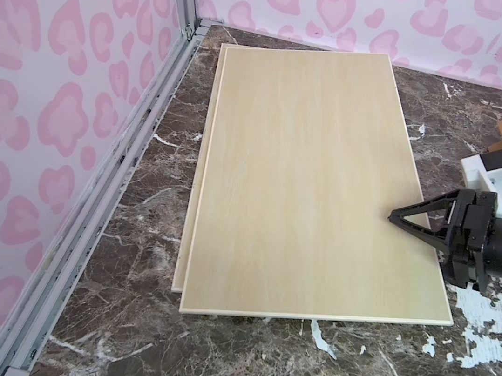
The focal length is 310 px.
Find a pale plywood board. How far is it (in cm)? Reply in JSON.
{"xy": [297, 248], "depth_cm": 39.9}
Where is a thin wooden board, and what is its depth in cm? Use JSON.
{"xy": [213, 97], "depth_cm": 51.6}
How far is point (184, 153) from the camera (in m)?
0.462
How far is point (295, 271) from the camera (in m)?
0.385
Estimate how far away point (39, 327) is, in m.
0.341
